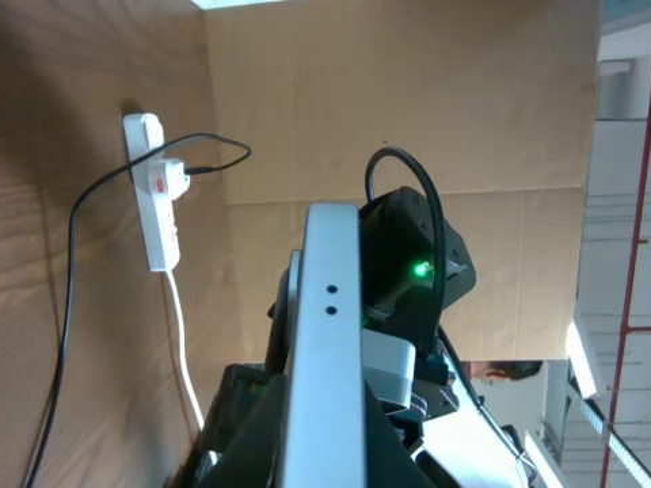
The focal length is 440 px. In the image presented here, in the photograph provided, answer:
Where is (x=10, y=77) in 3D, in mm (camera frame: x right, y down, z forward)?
(-255, -134, 345)

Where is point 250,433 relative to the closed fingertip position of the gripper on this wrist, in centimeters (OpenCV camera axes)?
(-0.8, -0.5, -2.8)

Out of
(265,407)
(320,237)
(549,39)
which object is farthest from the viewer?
(549,39)

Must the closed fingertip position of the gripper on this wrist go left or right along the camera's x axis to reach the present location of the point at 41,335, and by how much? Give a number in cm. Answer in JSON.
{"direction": "left", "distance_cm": 24.0}

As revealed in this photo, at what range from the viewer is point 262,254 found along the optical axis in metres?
1.036

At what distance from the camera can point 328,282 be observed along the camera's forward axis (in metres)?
0.094

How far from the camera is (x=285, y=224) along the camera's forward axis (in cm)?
101.2

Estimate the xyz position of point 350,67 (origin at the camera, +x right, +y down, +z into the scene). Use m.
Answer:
(0.050, -0.359, 0.894)

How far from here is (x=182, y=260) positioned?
709 mm

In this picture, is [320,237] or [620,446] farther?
[620,446]

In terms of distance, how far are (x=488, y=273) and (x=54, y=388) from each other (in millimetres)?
859

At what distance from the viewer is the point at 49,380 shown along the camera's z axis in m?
0.374

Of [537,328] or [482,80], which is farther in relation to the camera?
[537,328]

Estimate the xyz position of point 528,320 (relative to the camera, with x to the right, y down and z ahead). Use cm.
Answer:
(46.0, 17.4, 101.1)

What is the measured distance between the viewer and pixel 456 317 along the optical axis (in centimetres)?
102.3

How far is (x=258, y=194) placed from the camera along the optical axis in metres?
0.991

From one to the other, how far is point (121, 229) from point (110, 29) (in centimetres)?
23.8

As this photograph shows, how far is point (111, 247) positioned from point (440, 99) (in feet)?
2.262

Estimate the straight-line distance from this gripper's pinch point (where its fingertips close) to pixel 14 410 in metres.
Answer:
0.350

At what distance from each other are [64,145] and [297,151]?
1.909 feet

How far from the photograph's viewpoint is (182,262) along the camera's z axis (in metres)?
0.708

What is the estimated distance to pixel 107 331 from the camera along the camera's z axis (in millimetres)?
473

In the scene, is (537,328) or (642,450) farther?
(642,450)

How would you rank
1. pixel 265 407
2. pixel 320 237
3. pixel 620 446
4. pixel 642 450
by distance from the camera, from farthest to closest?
pixel 642 450, pixel 620 446, pixel 320 237, pixel 265 407

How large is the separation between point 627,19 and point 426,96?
1.636 meters

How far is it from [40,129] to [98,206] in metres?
0.108

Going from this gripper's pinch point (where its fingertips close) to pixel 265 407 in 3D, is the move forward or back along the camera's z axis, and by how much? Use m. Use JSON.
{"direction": "back", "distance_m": 0.019}
